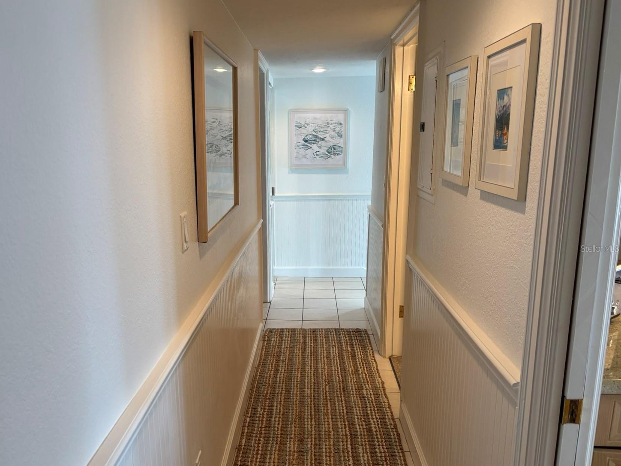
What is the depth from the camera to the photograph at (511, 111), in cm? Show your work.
Opposite edges: (526, 26), (511, 199)
True size parallel to the image plane ~ 45.1 cm
Size in pixels = sqrt((526 - 511)**2 + (199 - 26)**2) = 174 px
Focal length ~ 510 px
Depth = focal length * true size / size in pixels = 510 * 45.1 / 174 = 132.2 cm
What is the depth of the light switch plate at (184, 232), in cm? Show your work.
Opposite edges: (183, 212), (186, 252)
True size parallel to the image plane ~ 12.5 cm
Size in pixels = sqrt((186 - 183)**2 + (252 - 212)**2) = 40 px
Depth = focal length * true size / size in pixels = 510 * 12.5 / 40 = 159.4 cm
